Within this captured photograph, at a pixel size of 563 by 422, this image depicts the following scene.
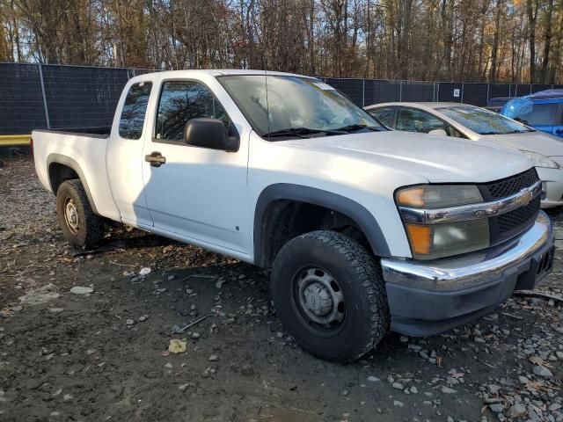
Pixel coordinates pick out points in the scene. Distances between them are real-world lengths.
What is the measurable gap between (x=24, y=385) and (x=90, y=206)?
8.59 ft

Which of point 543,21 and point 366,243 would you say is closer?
point 366,243

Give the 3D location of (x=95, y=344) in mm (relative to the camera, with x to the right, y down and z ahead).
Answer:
(-1286, 921, 3258)

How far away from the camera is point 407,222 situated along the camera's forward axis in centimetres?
253

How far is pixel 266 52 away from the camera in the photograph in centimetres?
1775

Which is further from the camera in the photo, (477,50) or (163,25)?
(477,50)

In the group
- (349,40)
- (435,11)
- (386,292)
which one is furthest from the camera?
(435,11)

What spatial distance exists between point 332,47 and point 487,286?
72.2ft

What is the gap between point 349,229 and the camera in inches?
122

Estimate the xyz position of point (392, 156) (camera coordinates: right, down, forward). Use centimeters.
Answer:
(67, -33, 286)

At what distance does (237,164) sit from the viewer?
3.34m

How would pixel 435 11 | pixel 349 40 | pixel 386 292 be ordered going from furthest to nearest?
pixel 435 11 → pixel 349 40 → pixel 386 292

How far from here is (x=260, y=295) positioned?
3998 millimetres

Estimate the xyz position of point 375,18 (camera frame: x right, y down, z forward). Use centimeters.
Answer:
(499, -1029, 2511)

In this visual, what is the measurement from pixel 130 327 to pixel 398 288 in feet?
6.74

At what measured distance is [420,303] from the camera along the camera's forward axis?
2.49 m

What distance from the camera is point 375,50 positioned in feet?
83.6

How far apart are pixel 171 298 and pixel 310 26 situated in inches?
788

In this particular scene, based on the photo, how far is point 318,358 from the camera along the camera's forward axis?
3006mm

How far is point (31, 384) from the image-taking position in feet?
9.14

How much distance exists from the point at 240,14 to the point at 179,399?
1714cm

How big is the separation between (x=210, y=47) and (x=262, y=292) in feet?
49.5

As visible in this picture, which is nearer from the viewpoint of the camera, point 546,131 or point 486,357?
point 486,357
